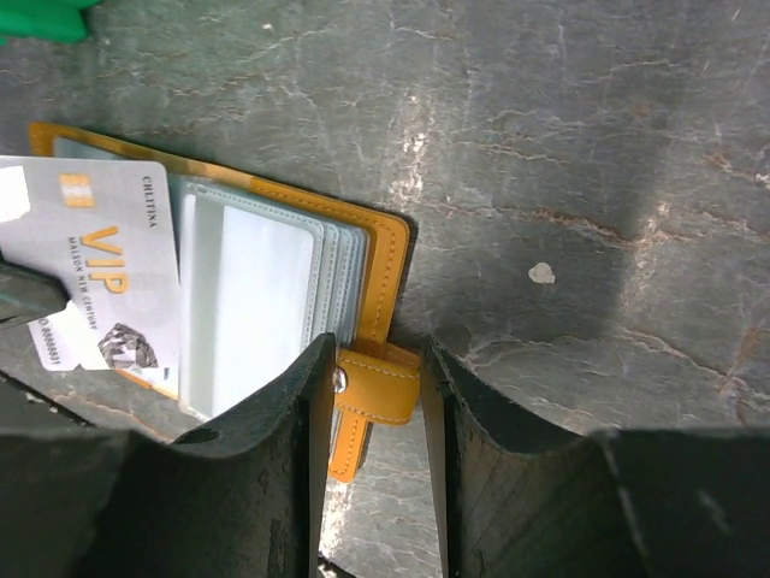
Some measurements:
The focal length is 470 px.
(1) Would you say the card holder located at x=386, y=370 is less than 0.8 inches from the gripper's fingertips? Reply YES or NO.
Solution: YES
